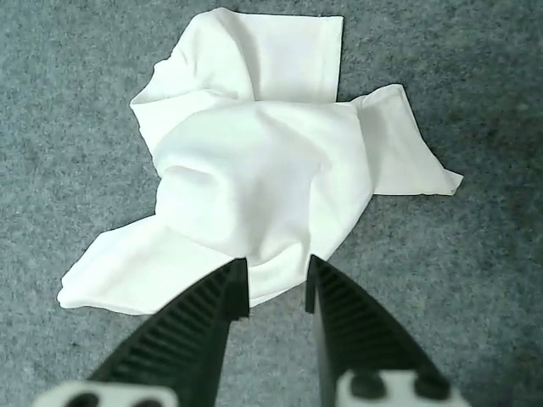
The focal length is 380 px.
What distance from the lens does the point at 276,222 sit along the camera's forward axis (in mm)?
239

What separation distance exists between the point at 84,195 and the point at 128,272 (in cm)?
10.0

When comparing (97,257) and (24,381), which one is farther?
(24,381)

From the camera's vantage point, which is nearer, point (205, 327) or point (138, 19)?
point (205, 327)

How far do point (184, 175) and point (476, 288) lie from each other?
20.2 cm

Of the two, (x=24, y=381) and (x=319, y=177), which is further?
(x=24, y=381)

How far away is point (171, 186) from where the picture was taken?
9.23 inches

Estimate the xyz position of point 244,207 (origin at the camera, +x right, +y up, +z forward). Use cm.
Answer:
(-1.4, -0.2, 21.7)

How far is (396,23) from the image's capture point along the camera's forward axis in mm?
260

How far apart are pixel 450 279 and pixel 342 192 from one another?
0.316ft

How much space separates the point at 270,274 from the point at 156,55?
0.633 ft

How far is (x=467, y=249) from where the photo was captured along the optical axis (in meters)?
0.255

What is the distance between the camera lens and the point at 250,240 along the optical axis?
8.98 inches

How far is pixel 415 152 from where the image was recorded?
0.821 feet

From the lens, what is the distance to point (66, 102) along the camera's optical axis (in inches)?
12.73

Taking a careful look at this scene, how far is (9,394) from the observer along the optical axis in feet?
1.135

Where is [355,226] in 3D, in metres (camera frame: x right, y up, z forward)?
(0.061, -0.016, 0.271)
